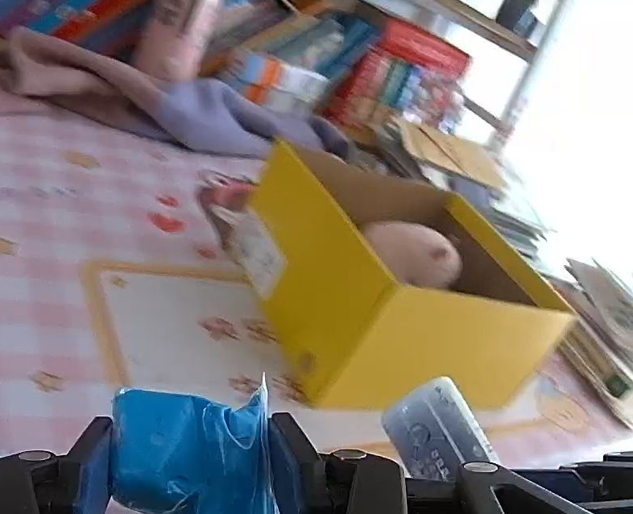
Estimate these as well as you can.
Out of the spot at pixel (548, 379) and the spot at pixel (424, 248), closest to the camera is the spot at pixel (424, 248).
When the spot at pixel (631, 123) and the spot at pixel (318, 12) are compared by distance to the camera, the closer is the spot at pixel (318, 12).
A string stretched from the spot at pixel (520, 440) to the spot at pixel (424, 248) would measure 206 millimetres.
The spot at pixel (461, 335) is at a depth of 447 millimetres.
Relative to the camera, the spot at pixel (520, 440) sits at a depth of 531 millimetres.
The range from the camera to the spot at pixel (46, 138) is 601 millimetres.
